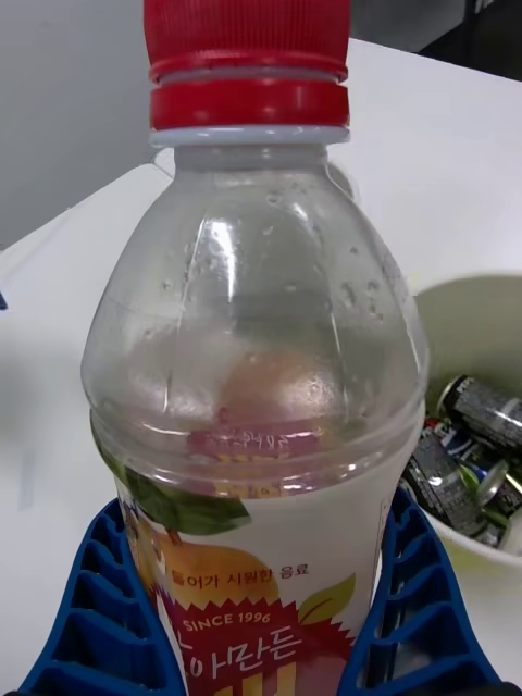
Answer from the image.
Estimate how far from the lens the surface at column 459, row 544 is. 0.233m
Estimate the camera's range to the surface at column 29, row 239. 0.873m
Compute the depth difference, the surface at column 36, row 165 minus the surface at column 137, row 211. 0.603m
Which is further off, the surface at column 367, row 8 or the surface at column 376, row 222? The surface at column 367, row 8
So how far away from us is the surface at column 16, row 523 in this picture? 0.514m
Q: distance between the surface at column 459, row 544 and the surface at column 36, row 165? 1.673m
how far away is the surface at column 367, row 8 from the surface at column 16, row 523 2.519m
